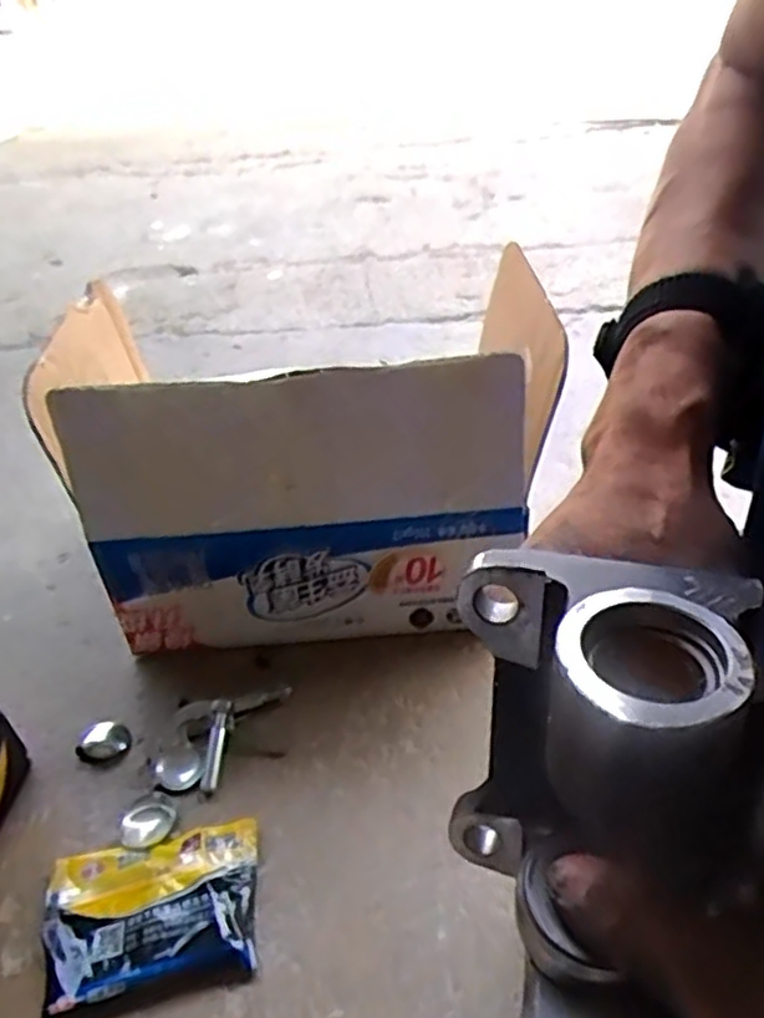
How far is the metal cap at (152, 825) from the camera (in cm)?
48.5
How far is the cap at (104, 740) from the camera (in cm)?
53.7
